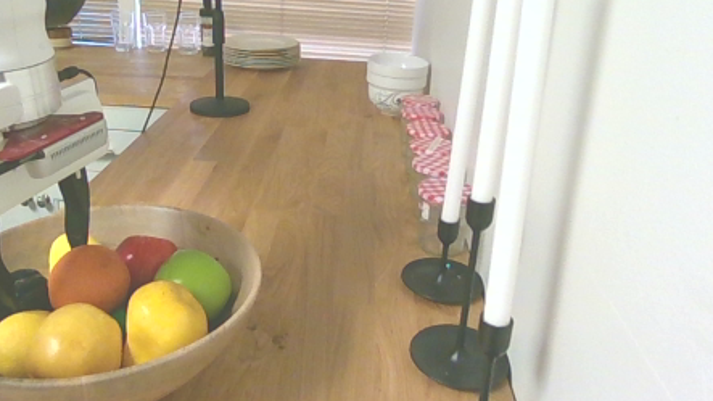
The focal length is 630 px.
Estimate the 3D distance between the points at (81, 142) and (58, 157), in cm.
3.0
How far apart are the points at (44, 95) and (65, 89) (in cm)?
7.3
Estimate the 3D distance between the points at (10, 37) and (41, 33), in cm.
3.1
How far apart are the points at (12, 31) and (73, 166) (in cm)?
15.9
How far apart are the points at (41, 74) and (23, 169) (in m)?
0.091
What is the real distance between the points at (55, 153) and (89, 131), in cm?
4.5
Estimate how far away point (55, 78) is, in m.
0.548
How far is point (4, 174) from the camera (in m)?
0.538
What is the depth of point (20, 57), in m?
0.506
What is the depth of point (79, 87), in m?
0.609
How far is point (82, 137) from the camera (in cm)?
61.5
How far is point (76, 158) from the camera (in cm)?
61.1
